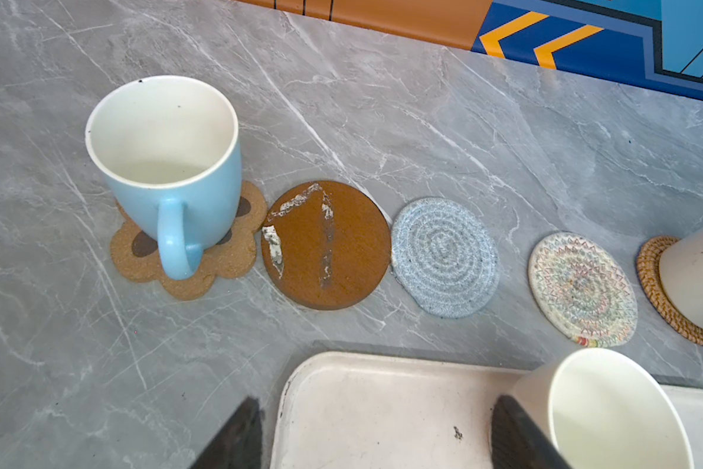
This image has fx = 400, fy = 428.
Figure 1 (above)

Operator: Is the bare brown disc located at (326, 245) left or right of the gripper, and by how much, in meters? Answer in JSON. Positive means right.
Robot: {"right_m": -0.041}
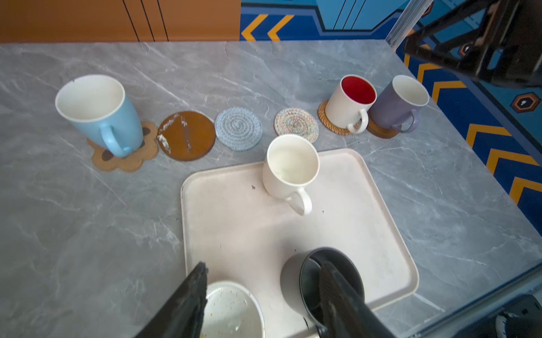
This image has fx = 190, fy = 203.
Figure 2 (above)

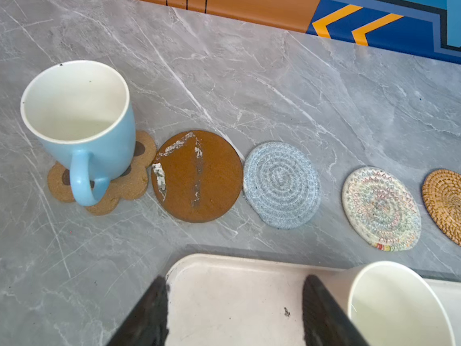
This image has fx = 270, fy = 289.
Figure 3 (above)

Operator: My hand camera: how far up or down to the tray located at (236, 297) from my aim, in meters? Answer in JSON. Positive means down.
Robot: {"down_m": 0.170}
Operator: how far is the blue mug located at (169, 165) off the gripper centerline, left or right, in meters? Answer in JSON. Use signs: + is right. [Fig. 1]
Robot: {"right_m": -0.155}
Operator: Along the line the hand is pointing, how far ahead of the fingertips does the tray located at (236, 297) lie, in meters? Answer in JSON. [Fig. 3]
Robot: {"value_m": 0.115}
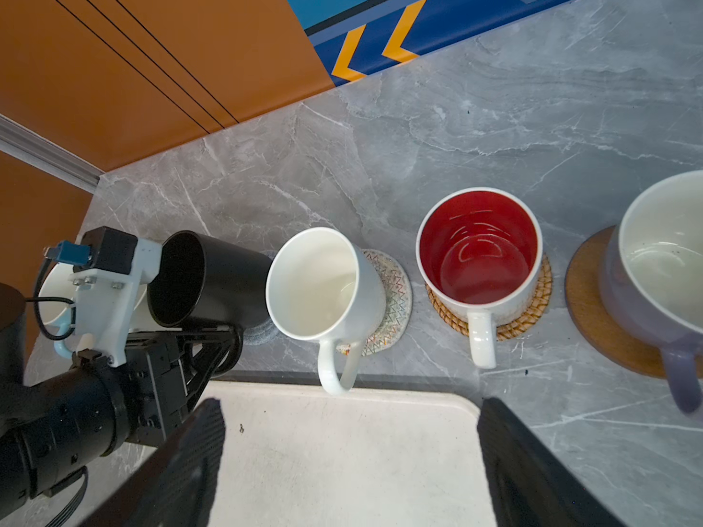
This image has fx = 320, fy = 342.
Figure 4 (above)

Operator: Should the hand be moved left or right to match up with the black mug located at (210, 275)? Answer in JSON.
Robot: {"value": "left"}
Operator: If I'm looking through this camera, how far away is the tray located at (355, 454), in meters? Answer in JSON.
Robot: {"value_m": 0.286}
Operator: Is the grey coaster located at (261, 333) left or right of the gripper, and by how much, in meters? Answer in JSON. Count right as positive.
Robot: {"right_m": -0.104}
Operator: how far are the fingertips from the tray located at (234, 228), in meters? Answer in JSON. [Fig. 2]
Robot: {"value_m": 0.243}
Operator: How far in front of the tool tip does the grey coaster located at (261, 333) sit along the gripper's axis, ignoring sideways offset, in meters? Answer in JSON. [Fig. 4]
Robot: {"value_m": 0.222}
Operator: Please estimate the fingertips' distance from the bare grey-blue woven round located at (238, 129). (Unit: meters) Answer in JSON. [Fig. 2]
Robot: {"value_m": 0.346}
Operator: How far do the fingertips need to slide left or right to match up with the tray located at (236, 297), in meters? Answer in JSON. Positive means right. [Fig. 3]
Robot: {"right_m": 0.003}
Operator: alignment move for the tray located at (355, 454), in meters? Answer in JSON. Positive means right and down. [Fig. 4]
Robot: {"right_m": 0.002, "down_m": 0.207}
